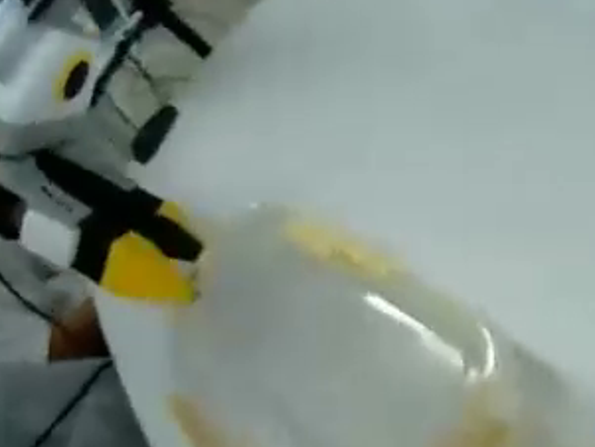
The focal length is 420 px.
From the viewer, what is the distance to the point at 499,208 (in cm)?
21.2

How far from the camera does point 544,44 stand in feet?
0.80

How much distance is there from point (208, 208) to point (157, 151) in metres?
0.26

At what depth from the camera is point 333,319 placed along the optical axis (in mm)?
255

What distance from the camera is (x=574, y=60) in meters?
0.22

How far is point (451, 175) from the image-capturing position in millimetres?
244

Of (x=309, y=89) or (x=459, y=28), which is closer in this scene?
(x=459, y=28)

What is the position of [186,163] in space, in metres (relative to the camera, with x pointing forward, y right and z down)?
(0.520, -0.144, -0.077)

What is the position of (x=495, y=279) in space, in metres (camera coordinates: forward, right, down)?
(0.195, 0.100, 0.028)

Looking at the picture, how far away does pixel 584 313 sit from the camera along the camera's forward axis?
6.16 inches

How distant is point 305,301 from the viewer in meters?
0.28

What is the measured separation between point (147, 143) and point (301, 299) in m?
0.46

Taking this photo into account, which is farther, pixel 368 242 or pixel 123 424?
pixel 123 424

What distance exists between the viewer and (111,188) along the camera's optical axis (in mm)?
252

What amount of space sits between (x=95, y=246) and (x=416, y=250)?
0.18 metres

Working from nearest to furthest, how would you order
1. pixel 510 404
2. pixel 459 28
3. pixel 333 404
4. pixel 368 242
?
pixel 510 404 → pixel 333 404 → pixel 368 242 → pixel 459 28

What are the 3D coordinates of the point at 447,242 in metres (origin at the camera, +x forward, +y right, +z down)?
(0.224, 0.084, 0.010)

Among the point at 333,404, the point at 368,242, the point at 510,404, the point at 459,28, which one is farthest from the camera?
the point at 459,28

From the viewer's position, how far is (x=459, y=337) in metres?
0.20

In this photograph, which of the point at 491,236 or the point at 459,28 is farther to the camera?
the point at 459,28

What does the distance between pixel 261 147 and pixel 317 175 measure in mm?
100

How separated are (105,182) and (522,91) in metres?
0.28

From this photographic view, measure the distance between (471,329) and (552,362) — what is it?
0.05m
